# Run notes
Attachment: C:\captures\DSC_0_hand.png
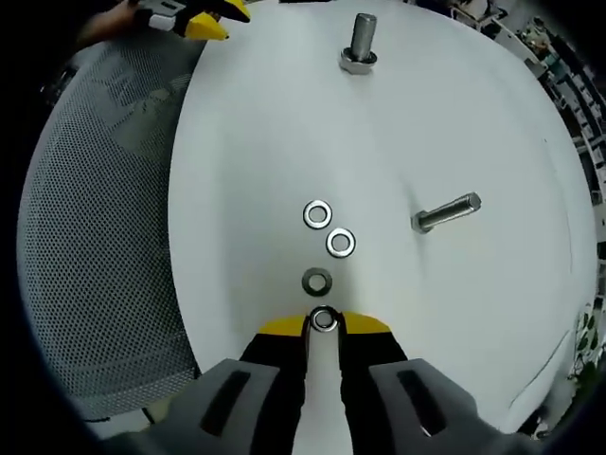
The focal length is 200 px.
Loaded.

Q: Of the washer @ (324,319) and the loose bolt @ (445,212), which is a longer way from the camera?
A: The washer
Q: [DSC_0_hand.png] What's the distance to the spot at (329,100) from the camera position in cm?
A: 15.2 centimeters
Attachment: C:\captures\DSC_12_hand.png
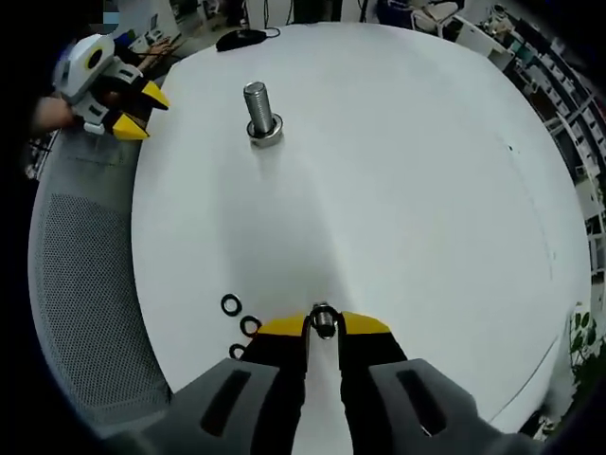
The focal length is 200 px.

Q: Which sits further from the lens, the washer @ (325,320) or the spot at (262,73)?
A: The spot at (262,73)
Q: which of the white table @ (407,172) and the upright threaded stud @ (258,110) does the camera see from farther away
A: The white table
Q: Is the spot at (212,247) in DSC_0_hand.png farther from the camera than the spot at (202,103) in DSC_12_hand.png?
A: No
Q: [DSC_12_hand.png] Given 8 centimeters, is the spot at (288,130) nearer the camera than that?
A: No
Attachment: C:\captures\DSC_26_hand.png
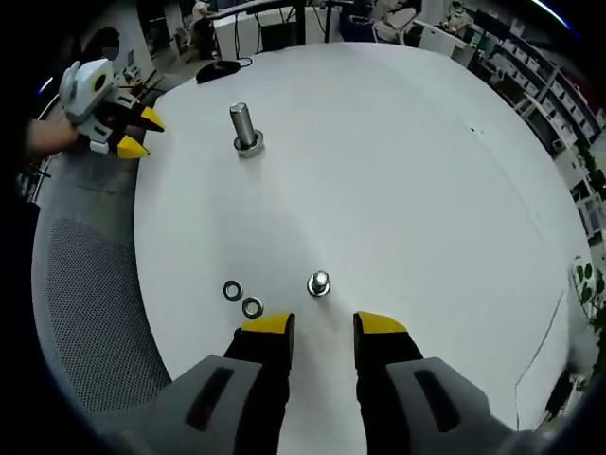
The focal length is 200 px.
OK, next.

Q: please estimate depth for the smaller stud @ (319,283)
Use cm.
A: 16.3 centimeters
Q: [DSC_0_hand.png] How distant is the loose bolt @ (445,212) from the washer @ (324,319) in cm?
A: 10.1 centimeters
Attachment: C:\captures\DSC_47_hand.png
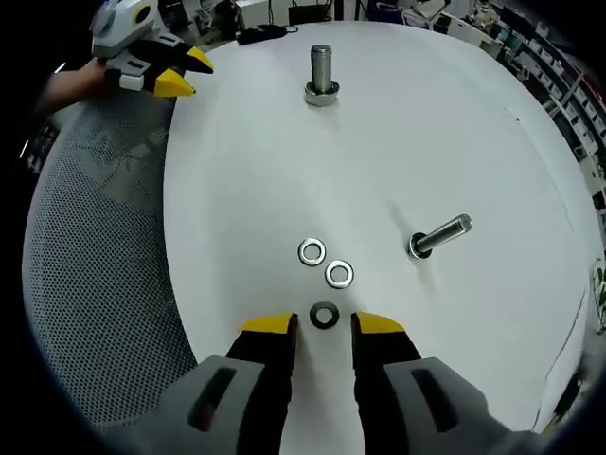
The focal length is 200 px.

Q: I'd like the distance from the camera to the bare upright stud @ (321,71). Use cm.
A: 14.8 centimeters
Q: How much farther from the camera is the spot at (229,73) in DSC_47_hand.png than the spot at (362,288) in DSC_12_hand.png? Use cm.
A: 8.2 centimeters
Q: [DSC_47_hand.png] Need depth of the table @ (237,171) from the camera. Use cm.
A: 16.4 centimeters
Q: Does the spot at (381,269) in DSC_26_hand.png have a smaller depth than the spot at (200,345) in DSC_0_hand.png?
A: No
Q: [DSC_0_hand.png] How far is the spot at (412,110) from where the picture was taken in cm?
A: 15.1 centimeters
